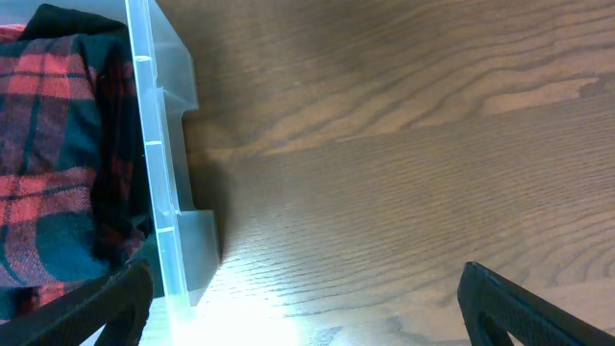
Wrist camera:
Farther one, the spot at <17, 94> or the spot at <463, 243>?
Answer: The spot at <463, 243>.
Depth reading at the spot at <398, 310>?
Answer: About 30.8 cm.
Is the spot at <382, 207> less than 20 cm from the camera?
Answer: No.
